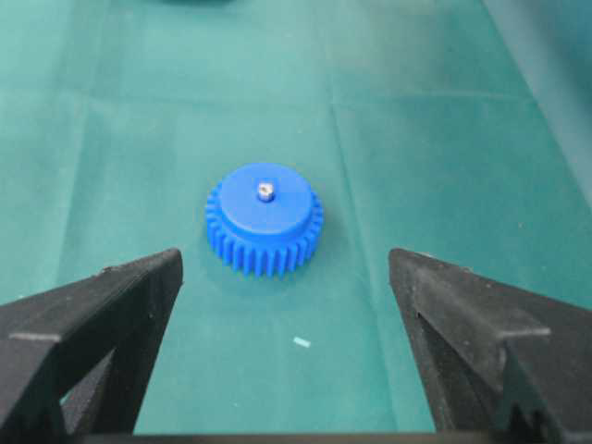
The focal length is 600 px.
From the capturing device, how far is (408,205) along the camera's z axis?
1.703ft

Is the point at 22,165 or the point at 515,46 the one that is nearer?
the point at 22,165

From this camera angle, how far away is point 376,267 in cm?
47.5

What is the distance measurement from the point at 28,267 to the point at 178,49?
0.964 feet

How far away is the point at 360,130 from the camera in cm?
57.3

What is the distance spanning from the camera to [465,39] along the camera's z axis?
0.692m

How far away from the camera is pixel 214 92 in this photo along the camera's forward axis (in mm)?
589

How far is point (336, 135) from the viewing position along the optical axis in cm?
56.6

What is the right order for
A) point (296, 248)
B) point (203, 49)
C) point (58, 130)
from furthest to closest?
point (203, 49) > point (58, 130) > point (296, 248)

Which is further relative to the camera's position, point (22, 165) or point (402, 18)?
point (402, 18)

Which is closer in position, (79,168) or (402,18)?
(79,168)

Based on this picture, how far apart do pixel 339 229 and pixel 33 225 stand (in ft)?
0.795

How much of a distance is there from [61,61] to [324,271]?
0.348 meters

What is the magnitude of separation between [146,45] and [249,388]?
0.394 meters

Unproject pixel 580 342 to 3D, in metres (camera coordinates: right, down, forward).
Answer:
(0.042, 0.016, 0.087)

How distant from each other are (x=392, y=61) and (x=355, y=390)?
38.4cm

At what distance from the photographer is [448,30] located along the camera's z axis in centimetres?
69.9

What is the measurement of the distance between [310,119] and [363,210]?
0.119m

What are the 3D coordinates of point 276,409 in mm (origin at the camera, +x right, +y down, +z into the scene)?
(-10, 117, 394)

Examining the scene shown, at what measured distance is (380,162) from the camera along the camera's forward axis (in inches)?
21.62

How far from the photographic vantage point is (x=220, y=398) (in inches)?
15.57

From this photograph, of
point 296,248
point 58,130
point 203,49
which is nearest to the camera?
point 296,248

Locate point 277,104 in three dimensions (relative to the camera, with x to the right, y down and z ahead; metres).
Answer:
(-0.014, -0.123, 0.585)
